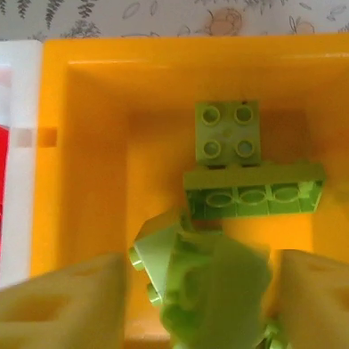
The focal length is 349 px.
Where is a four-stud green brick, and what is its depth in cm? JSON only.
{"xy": [228, 131], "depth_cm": 16.8}
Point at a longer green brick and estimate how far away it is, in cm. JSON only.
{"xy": [253, 193], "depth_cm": 16.4}
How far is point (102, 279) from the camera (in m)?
0.076
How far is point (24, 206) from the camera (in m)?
0.114
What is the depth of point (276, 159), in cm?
18.4
